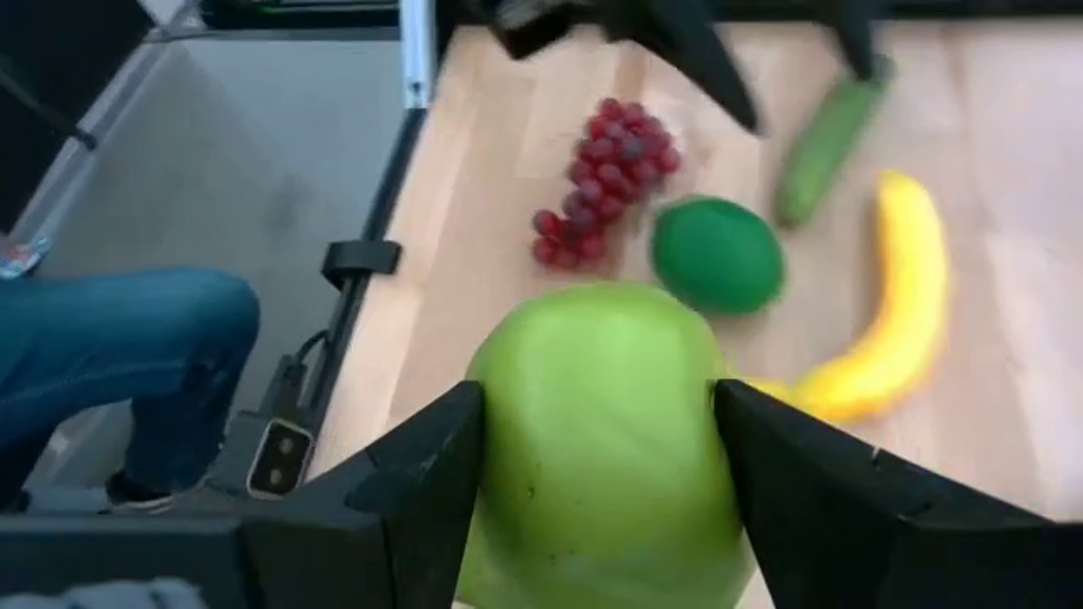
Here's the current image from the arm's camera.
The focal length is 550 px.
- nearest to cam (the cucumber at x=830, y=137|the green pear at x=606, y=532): the green pear
